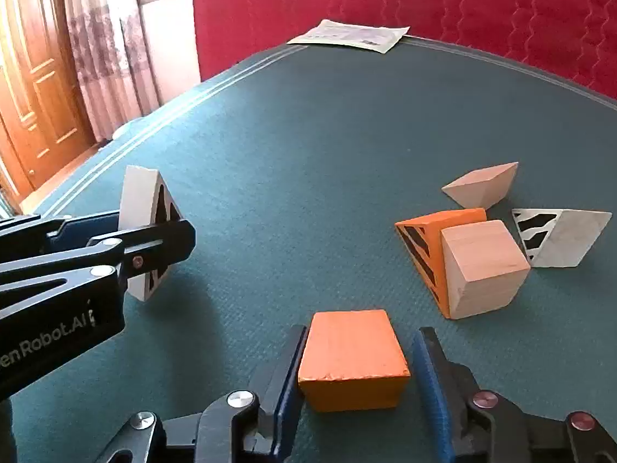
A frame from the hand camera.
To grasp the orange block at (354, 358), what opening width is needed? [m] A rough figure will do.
Approx. 0.03 metres
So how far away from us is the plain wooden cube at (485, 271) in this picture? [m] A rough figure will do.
Approx. 0.12 metres
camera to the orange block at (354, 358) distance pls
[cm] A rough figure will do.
Approx. 10 centimetres
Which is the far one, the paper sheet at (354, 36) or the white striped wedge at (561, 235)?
The paper sheet
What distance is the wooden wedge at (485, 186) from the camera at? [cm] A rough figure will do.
Approx. 16 centimetres
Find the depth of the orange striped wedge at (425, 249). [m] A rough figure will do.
Approx. 0.14 metres
